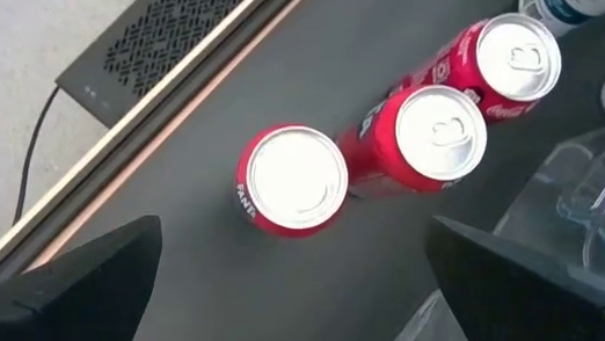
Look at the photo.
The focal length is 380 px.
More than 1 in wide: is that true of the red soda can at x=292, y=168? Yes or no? Yes.
